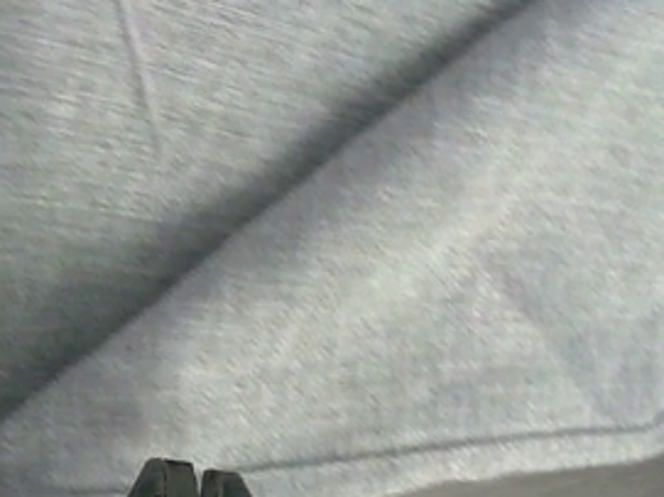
Query: what is distance of pixel (307, 77) to the camera
Reply in plain English.
Result: 17.5 cm, roughly.
Query: what depth is pixel (469, 172) at
Reply in plain English.
Result: Roughly 19.6 cm from the viewpoint.
Query: Looking at this photo, what's the depth of pixel (324, 248)? Reply in plain English.
Result: Its depth is about 18.5 cm.
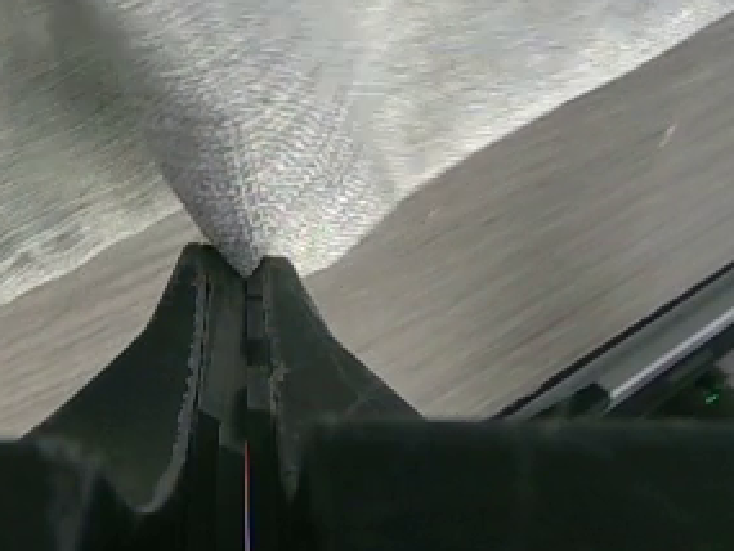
Query: what is distance of pixel (482, 21) to the camera
Reply in plain English.
Result: 17.9 cm, roughly.
Query: what depth is pixel (27, 42) at
Reply in plain English.
Result: Roughly 13.2 cm from the viewpoint.
Query: Looking at this photo, what's the depth of pixel (681, 436)? Reply in plain English.
Result: Its depth is about 3.7 cm.
